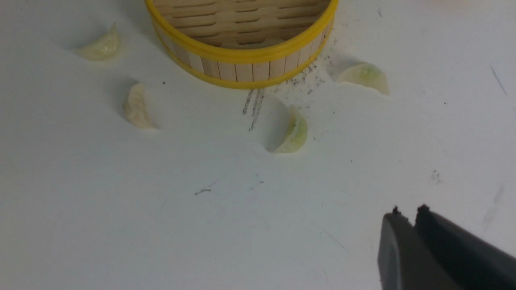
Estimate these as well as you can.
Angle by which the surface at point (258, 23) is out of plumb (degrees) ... 88
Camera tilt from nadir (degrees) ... 21
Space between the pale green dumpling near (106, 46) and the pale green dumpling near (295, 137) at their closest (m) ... 0.221
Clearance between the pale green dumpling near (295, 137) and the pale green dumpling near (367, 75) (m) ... 0.063
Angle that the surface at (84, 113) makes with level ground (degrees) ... 0
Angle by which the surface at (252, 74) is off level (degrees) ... 89
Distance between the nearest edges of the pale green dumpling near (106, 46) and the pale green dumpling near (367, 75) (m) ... 0.268
